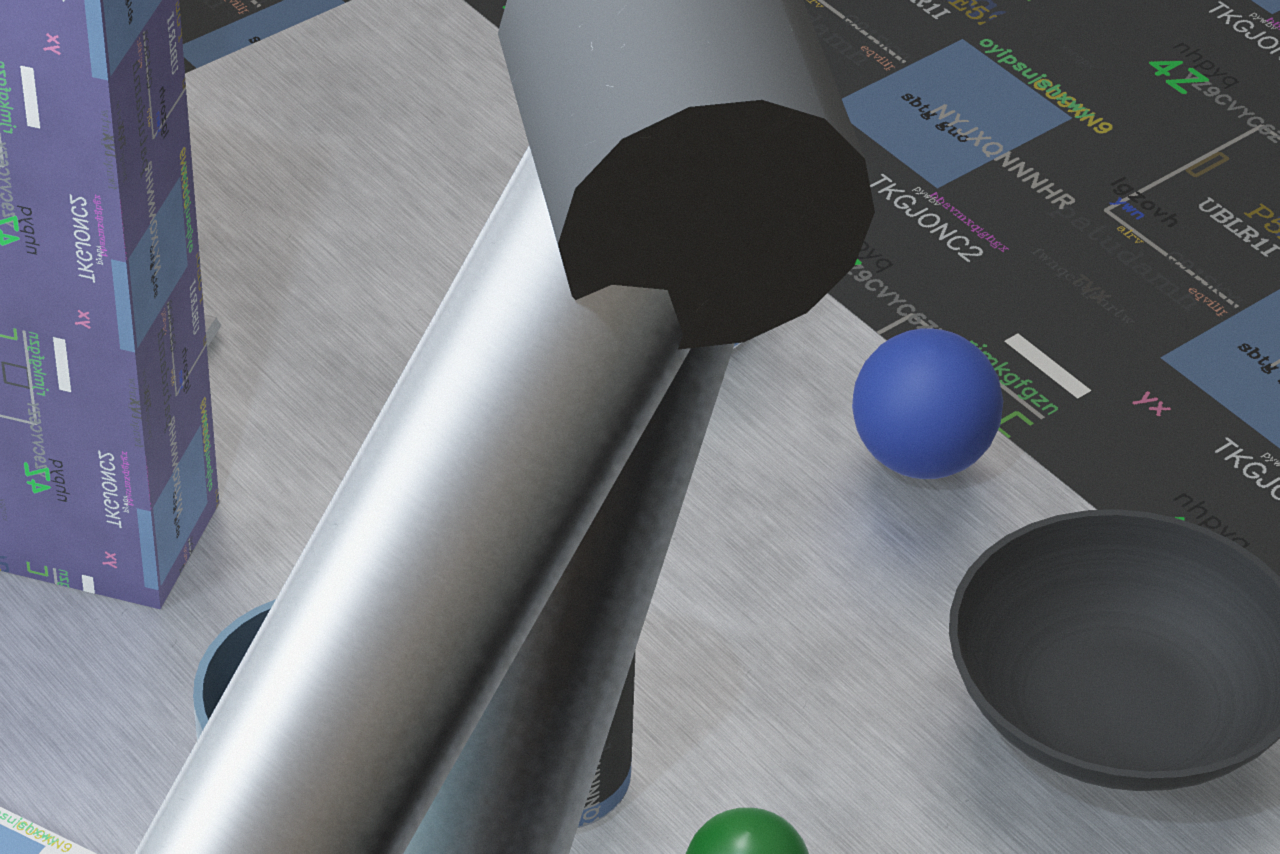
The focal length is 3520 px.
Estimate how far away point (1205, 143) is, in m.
2.495
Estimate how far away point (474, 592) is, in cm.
69.0
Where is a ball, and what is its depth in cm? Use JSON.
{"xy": [927, 403], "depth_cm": 130.2}
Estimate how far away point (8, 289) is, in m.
1.191
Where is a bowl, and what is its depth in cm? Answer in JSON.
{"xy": [1123, 648], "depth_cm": 127.4}
